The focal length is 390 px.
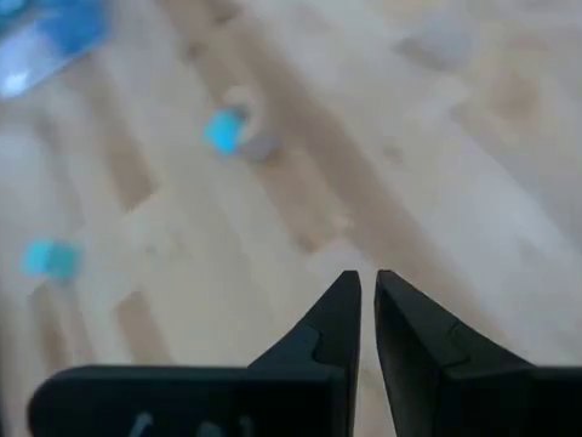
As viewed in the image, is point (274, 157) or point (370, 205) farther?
point (274, 157)

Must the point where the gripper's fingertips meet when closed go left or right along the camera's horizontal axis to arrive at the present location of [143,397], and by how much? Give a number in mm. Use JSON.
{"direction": "left", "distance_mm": 35}

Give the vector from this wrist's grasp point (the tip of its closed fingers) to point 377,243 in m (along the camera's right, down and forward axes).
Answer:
(0.042, -0.001, 0.177)

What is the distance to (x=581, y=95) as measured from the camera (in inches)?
9.93

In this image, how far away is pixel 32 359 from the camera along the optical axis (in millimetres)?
393

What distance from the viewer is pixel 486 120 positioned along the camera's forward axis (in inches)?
10.84

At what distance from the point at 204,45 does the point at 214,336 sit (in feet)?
0.958

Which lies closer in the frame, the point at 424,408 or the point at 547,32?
the point at 424,408

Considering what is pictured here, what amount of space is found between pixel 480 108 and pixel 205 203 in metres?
0.239

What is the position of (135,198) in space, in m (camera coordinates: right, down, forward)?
(-0.149, -0.019, 0.398)

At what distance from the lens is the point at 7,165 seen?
49.8 centimetres

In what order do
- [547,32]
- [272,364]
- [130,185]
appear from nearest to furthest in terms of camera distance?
[272,364], [547,32], [130,185]

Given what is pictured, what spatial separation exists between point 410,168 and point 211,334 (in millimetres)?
202

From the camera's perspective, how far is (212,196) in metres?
0.360

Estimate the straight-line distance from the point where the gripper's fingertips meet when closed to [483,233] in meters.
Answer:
0.184

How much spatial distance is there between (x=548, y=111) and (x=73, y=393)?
1.020 feet

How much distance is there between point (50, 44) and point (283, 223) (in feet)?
1.240

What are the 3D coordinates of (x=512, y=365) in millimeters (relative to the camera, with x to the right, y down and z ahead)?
(34, 23, 58)

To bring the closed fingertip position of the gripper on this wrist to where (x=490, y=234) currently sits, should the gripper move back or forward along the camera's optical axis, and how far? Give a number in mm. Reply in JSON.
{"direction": "forward", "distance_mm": 146}

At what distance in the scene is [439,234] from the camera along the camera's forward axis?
26.8 centimetres

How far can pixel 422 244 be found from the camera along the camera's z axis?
10.65 inches

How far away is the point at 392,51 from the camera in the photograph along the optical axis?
32.5cm

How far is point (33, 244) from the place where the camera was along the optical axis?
17.29 inches

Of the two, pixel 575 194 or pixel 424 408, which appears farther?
pixel 575 194

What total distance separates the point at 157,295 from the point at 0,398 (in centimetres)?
18.9

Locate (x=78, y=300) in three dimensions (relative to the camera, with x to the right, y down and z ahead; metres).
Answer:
(-0.198, 0.077, 0.390)

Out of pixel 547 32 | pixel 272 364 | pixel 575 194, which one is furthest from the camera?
pixel 547 32
